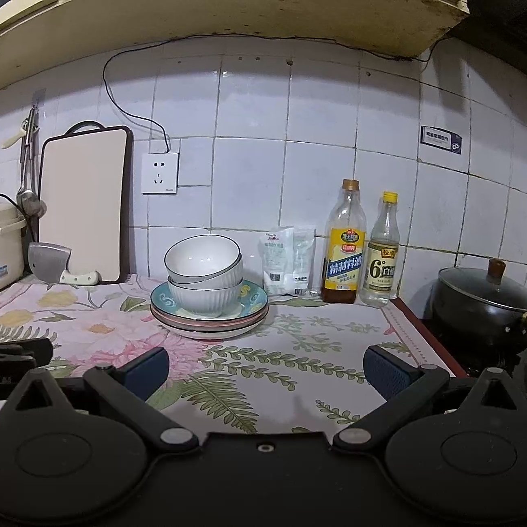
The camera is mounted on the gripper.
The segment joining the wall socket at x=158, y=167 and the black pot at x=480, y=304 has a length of 703 mm.
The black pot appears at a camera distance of 426 mm.
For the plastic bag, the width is 107 mm.
